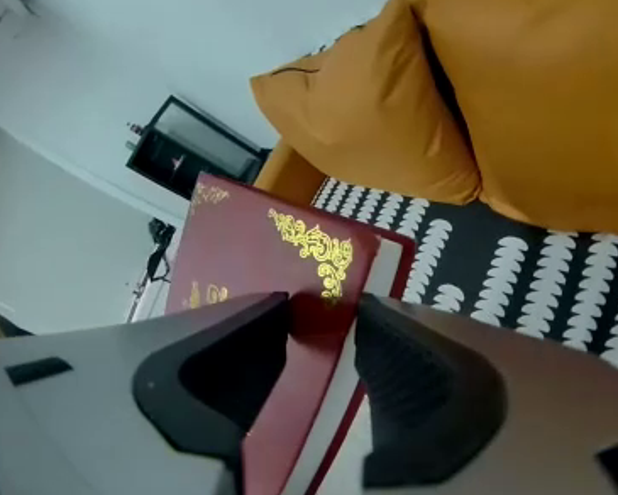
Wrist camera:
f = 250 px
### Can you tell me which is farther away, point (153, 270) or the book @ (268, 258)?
point (153, 270)

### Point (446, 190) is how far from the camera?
~38.6 cm

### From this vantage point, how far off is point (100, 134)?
~173.6 cm

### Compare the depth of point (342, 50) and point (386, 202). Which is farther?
point (386, 202)

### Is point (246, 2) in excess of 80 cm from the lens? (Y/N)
N

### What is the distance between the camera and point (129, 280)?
~247.7 cm

